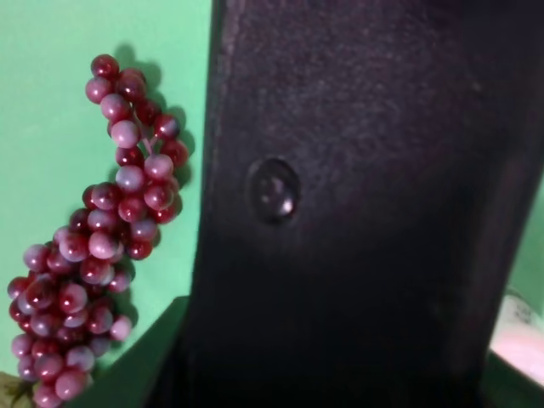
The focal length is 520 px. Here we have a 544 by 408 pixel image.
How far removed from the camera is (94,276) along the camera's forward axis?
0.285 m

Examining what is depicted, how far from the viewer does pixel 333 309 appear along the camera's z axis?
2.79 inches

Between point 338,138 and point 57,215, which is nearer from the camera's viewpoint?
point 338,138

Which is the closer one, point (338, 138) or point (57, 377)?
point (338, 138)

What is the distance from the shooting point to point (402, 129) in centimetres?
6.4

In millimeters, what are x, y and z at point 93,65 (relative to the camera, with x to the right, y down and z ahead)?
(-98, -75, 288)

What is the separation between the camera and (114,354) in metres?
0.328

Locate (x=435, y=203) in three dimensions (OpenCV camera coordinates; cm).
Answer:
(2.1, 0.0, 6.5)

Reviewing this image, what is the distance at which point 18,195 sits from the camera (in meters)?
0.338

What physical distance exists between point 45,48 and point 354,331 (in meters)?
0.309

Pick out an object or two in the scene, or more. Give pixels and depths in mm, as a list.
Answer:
- press stud (274,189): 69 mm

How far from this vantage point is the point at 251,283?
0.073 meters

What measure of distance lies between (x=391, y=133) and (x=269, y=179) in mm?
17

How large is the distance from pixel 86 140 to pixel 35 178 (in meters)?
0.046

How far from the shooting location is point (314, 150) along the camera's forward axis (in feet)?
0.219

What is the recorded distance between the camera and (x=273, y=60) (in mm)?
66

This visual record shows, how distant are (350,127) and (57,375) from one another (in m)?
0.283
